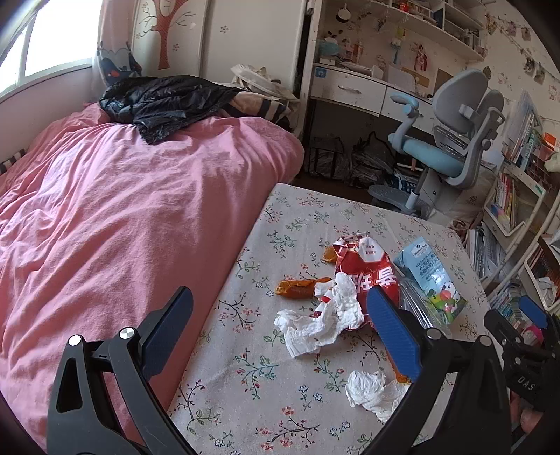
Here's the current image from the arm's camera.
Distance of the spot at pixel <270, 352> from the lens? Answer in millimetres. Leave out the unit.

204

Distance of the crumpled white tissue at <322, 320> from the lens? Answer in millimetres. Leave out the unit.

209

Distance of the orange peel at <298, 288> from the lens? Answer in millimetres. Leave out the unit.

260

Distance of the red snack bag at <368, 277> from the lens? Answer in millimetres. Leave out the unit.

245

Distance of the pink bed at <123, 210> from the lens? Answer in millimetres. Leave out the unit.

247

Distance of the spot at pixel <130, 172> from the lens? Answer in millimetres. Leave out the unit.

333

